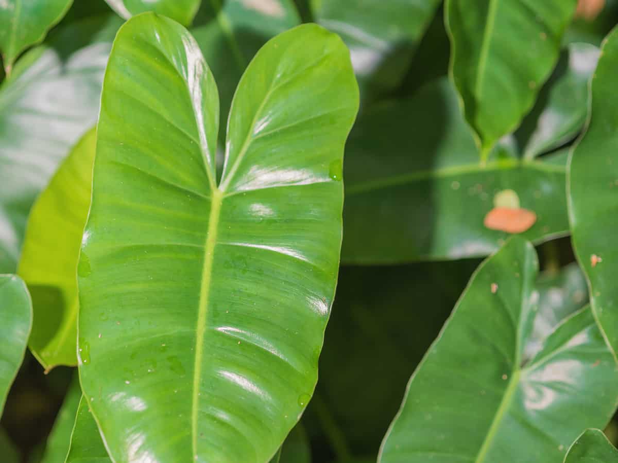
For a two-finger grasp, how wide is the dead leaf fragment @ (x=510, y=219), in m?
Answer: It's about 0.022 m across.
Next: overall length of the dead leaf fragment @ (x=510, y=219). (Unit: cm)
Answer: That's around 4.5 cm.
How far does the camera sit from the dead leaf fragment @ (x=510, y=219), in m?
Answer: Roughly 0.781 m from the viewpoint.
